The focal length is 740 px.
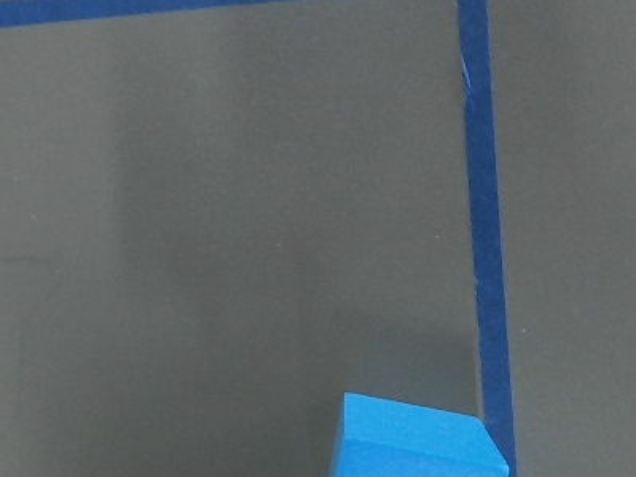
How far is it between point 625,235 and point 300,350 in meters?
0.121

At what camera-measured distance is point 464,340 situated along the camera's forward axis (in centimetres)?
26.3

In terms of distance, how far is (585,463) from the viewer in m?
0.262

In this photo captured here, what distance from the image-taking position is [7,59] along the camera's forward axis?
266mm

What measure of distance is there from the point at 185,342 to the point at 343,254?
0.216 ft

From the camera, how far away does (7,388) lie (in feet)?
0.892

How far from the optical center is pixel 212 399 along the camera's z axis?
0.268 m

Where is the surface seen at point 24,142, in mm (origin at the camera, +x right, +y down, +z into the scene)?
(-108, -35, 267)

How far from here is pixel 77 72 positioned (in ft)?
0.870

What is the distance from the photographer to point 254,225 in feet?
0.868

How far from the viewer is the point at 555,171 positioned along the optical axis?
25.8 centimetres

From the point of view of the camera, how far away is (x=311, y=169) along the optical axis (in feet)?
0.861

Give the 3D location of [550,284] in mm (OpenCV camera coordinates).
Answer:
(82, 16, 260)

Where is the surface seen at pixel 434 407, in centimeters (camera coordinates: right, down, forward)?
(4.1, 6.0, 26.4)

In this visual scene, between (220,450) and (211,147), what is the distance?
110 millimetres

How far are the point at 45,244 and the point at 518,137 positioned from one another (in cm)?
17.5

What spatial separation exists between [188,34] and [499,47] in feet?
0.362

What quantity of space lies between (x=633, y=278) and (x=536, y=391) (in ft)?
0.171
